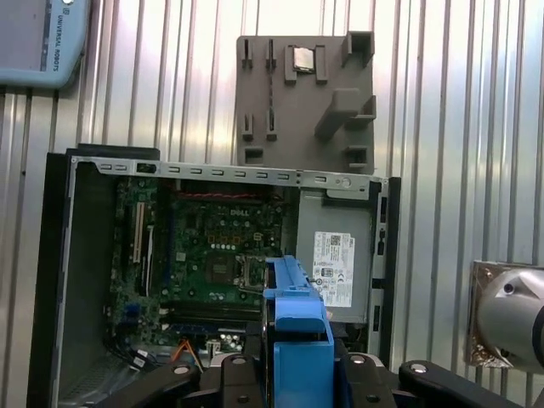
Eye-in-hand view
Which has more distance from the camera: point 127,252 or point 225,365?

I think point 127,252.

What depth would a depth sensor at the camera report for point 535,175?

I'd say 52.4 centimetres.

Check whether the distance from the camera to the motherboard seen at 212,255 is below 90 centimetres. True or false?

True.

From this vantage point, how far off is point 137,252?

Somewhere near 47.7 centimetres.

